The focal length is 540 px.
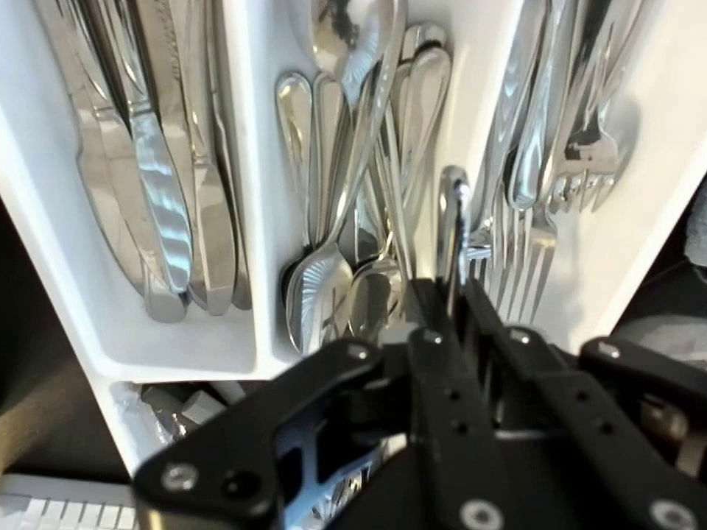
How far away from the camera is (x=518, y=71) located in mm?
222

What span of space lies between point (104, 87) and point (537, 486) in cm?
21.4

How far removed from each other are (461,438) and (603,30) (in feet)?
0.641

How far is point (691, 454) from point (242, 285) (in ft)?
0.763

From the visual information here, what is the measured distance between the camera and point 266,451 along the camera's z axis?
0.298 feet

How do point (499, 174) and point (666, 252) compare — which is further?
point (666, 252)

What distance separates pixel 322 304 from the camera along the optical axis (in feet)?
0.931

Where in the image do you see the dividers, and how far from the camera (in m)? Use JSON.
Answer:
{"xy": [248, 184], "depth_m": 0.228}

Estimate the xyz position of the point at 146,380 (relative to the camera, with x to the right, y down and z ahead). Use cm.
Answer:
(-11.4, 6.4, 29.7)

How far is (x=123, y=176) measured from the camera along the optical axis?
0.247 m

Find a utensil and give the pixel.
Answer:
(453, 214)

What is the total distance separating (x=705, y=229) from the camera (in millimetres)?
271

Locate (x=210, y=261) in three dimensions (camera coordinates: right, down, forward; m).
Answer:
(-0.075, -0.002, 0.282)

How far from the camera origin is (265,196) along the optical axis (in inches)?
9.28

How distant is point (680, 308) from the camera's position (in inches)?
12.00

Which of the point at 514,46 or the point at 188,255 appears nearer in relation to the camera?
the point at 514,46

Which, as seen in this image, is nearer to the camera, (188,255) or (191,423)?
(188,255)

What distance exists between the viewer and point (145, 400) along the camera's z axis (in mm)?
335

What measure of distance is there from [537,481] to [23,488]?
472mm
